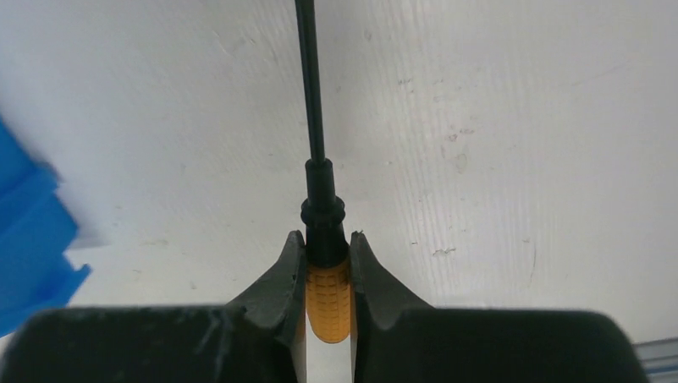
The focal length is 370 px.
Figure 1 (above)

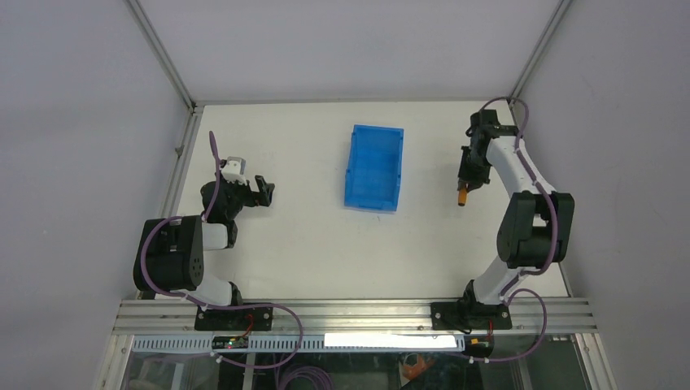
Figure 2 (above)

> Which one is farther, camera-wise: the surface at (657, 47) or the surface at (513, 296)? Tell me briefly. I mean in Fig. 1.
The surface at (513, 296), by depth.
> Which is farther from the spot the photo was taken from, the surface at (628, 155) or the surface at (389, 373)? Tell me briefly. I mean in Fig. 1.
I think the surface at (628, 155).
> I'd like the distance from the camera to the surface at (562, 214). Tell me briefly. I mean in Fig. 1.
It's roughly 25.4 centimeters from the lens.
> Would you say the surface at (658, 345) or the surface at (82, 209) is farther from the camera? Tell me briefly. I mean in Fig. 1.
I'd go with the surface at (658, 345).
